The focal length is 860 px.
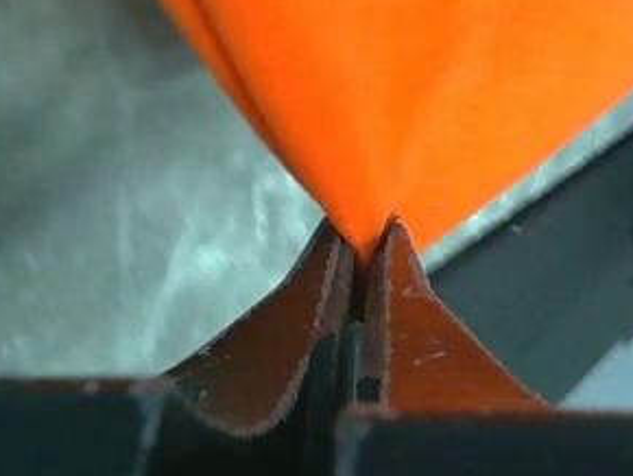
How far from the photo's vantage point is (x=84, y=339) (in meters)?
0.21

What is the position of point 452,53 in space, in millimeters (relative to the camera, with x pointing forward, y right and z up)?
(189, 31, 42)

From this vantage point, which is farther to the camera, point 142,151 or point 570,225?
point 570,225

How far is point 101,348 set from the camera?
0.22 meters

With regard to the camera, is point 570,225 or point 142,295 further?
point 570,225

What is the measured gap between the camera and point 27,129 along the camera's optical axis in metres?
0.18

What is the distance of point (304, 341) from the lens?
3.69 inches

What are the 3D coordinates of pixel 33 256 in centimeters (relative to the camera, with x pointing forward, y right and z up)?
(19.6, -6.1, -0.4)

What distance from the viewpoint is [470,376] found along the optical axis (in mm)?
84

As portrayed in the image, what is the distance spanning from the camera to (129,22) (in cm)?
19.2

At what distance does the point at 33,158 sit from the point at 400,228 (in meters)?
0.09

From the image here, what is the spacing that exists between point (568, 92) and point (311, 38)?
0.08m

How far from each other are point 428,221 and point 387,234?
35 millimetres

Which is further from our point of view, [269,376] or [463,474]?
[269,376]

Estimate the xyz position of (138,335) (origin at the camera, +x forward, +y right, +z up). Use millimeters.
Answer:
(224, -44, -24)

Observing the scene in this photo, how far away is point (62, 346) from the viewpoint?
0.685 feet

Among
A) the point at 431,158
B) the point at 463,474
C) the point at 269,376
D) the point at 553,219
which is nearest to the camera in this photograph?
the point at 463,474

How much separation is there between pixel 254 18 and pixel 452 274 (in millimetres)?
178

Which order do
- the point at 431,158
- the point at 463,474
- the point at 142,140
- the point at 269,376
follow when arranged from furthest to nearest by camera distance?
1. the point at 142,140
2. the point at 431,158
3. the point at 269,376
4. the point at 463,474

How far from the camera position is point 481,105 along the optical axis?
0.622 feet

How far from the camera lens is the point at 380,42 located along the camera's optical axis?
0.592 feet

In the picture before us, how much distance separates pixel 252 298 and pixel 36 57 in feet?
0.32

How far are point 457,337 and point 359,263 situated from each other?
3.3 centimetres
